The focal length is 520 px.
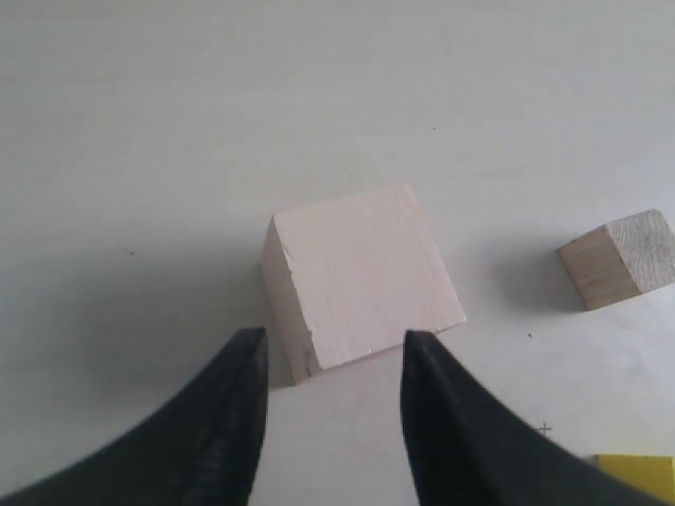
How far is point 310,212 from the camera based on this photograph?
26.3cm

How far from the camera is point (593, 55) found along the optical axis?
0.469 metres

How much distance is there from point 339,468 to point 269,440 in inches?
1.67

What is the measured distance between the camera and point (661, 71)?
0.481 metres

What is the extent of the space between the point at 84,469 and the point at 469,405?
0.185 feet

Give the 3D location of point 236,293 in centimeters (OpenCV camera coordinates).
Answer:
(-6.0, 3.9, 31.9)

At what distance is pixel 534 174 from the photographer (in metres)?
0.404

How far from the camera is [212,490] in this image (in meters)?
0.071

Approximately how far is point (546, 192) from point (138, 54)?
0.316m

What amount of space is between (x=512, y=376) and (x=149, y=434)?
30.6 cm

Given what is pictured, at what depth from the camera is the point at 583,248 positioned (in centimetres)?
35.8

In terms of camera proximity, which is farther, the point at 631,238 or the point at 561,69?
the point at 561,69

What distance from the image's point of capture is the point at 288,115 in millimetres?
375

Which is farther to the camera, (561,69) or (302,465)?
(561,69)

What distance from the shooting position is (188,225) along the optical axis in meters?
0.328

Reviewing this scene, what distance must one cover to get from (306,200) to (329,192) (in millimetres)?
18

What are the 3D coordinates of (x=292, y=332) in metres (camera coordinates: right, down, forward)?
(-0.023, 0.055, 0.277)

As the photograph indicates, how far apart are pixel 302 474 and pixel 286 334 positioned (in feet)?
0.251

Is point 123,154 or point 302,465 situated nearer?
point 302,465

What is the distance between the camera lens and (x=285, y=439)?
0.965ft

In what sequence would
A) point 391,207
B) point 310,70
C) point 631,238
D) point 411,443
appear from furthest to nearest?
point 310,70
point 631,238
point 391,207
point 411,443

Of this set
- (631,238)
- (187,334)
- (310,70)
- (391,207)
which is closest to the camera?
(391,207)

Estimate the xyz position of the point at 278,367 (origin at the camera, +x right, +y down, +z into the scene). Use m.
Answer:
(-0.033, 0.082, 0.308)
